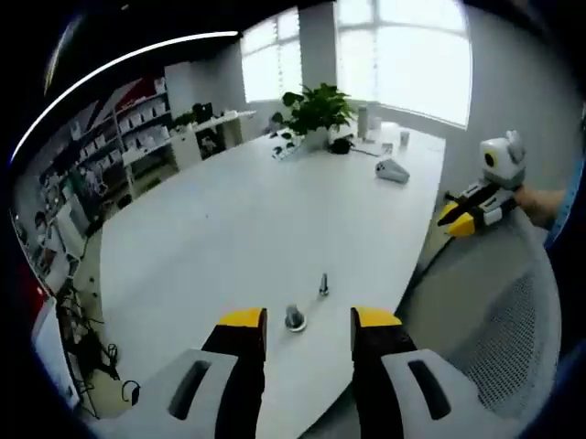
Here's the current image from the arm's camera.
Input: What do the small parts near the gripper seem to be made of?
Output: They seem to be made of metal.
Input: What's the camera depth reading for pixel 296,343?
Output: 11.4 inches
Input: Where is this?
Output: It looks like an office or lab workspace.
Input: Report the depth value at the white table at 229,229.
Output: 21.0 inches
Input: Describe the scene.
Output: A large white table stands in a bright room, with two small metallic-looking parts near the gripper's yellow-tipped fingers. A leafy green plant and a few small items sit at the far end, near bright windows. Shelves line the left side, and a hand holds another yellow-tipped gripper on the right.
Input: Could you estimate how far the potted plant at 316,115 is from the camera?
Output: 33.7 inches
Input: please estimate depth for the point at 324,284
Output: 13.6 inches
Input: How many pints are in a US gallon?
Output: There are 8 pints in a US gallon.
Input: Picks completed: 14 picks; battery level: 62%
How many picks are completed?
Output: 14 picks
